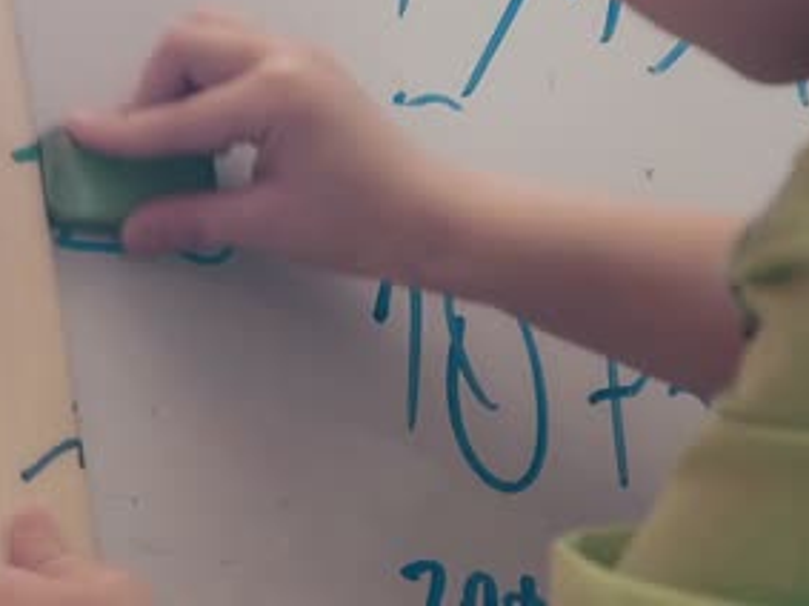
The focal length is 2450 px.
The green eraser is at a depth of 933 millimetres.
